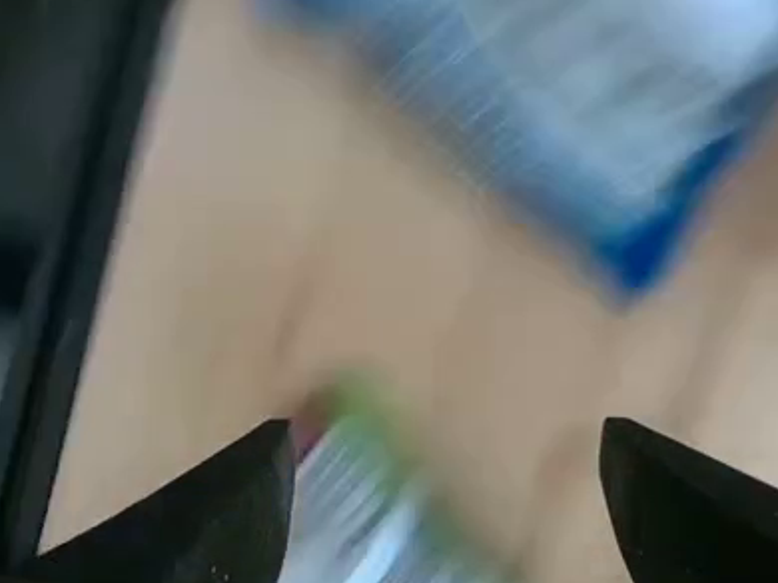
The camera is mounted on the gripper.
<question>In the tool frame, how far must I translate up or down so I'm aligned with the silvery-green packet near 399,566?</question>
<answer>8.7 centimeters down.</answer>
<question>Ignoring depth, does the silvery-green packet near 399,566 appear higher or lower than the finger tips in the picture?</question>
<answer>Lower.</answer>
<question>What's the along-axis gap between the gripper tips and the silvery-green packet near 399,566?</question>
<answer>Around 7.1 centimeters.</answer>
